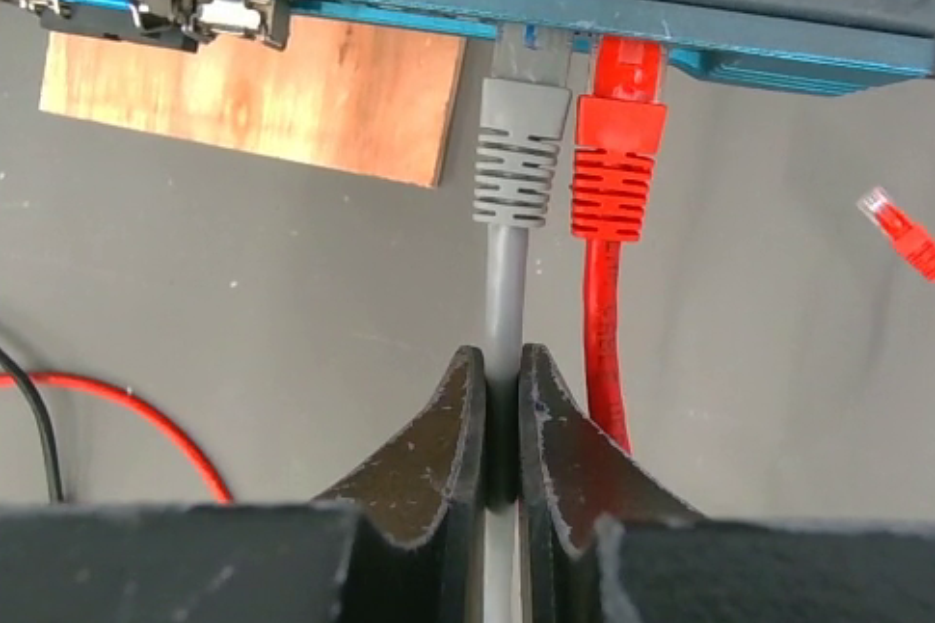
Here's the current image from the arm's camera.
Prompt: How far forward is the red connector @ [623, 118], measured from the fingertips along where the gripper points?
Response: 0.011 m

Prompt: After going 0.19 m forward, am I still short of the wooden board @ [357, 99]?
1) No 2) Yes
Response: 2

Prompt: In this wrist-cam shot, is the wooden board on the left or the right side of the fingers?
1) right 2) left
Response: 2

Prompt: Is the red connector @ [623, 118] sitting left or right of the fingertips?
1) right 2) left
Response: 1

